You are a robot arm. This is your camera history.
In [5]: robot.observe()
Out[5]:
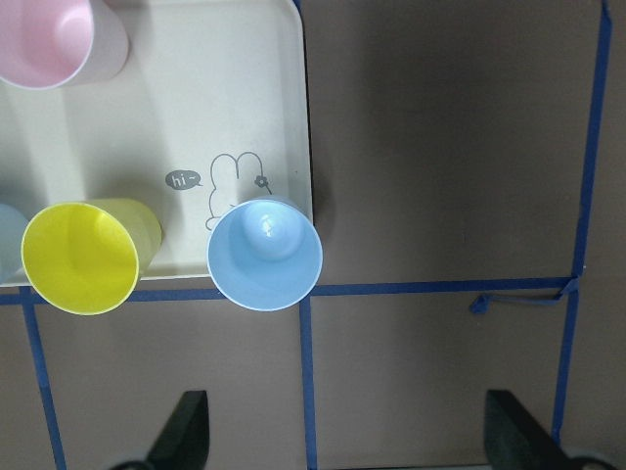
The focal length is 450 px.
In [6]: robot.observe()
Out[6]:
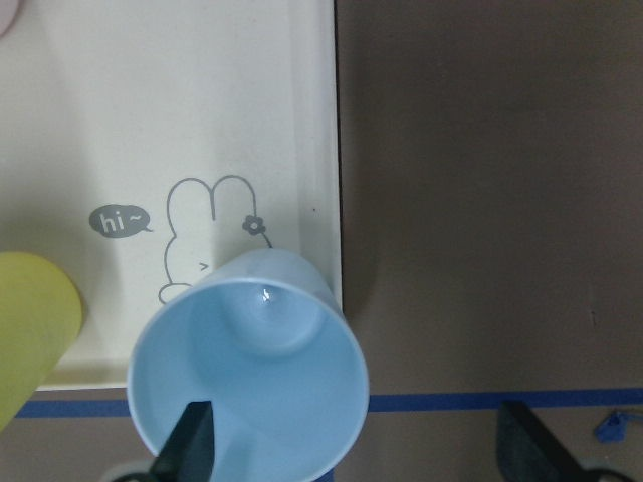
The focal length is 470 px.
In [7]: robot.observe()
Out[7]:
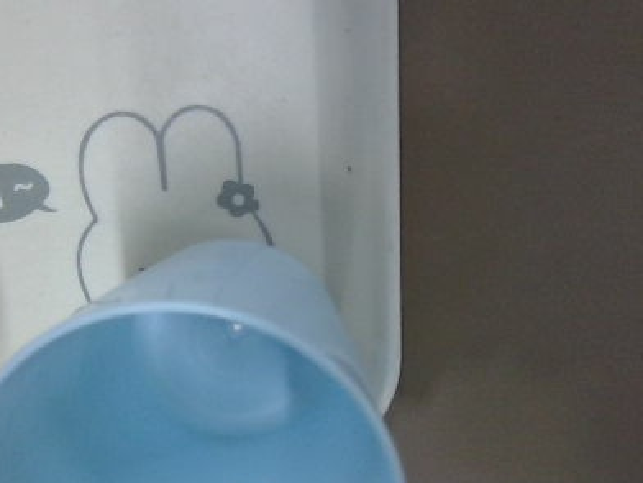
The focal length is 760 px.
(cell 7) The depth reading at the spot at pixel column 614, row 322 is 21.0 cm.
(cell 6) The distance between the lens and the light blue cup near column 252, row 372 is 21.5 cm.
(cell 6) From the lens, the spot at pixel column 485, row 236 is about 22.7 cm away.
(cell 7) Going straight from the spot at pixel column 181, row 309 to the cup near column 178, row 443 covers 7.6 cm.
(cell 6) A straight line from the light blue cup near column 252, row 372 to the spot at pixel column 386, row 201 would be 10.1 cm long.
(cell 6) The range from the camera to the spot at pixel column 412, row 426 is 25.0 cm.
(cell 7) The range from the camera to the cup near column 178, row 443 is 19.2 cm.
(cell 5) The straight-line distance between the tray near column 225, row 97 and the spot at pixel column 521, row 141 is 24.0 cm.
